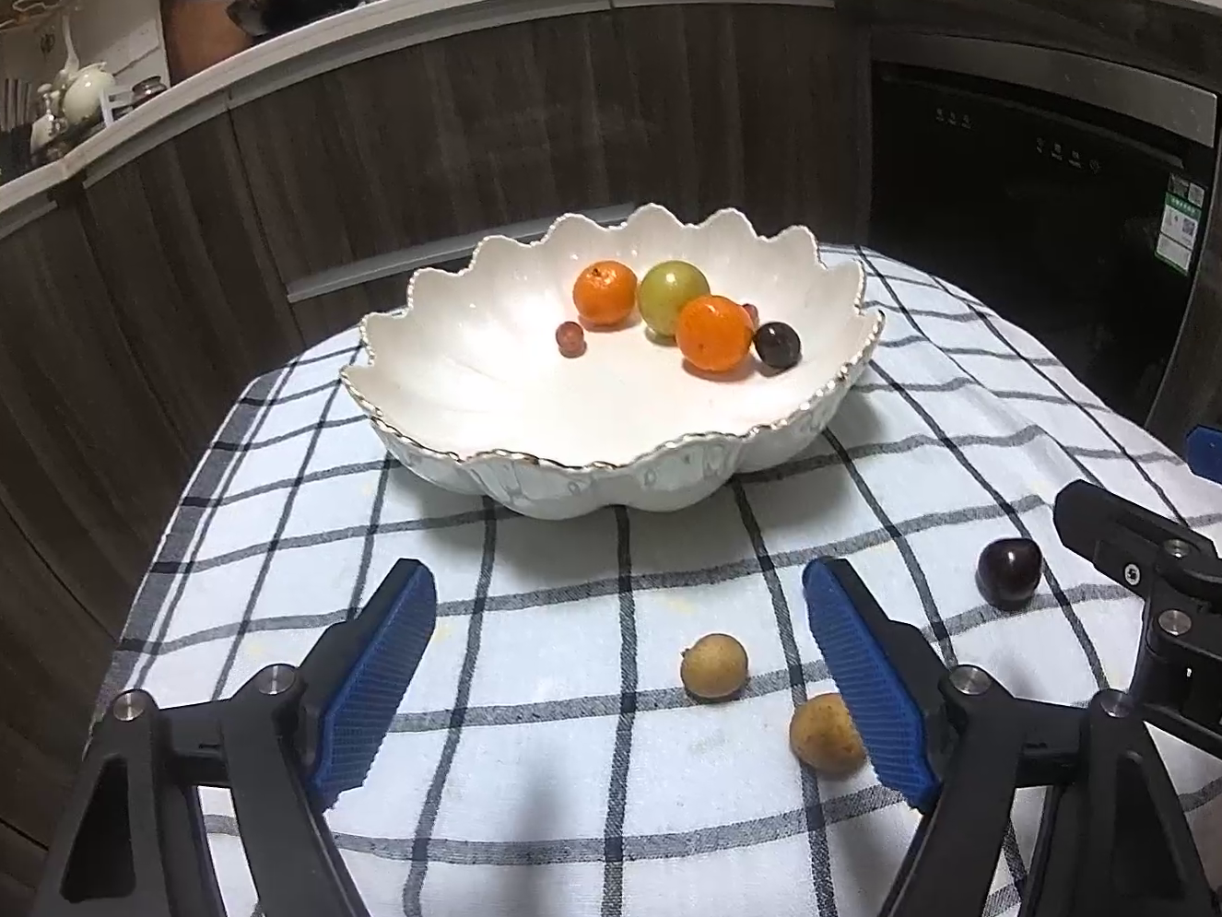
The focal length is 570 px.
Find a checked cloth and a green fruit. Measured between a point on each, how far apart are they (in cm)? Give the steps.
Checked cloth: pixel (582, 803), depth ≈ 15.1 cm
Green fruit: pixel (672, 298), depth ≈ 34.4 cm
Gap across the image ≈ 20.1 cm
Depth gap = 34.4 − 15.1 = 19.3 cm
Total distance = √(gap across the image² + depth gap²) = √(20.1² + 19.3²) = 27.9 cm
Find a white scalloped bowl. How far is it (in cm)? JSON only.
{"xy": [463, 379], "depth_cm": 34.5}
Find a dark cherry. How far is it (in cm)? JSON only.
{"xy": [1008, 572], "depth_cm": 17.5}
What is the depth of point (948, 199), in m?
0.648
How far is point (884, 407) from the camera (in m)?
0.292
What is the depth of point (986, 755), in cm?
5.4
